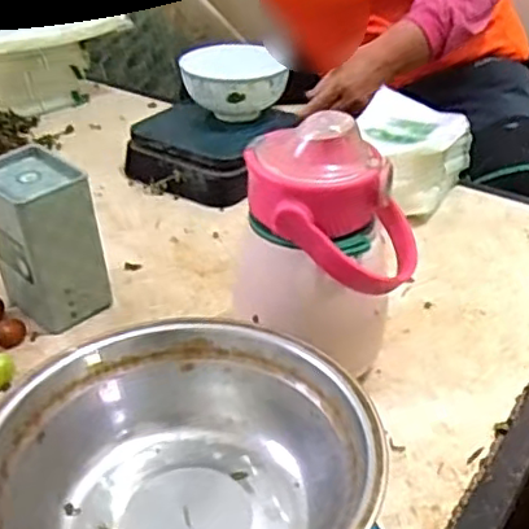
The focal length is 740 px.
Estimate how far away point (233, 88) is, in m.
0.787
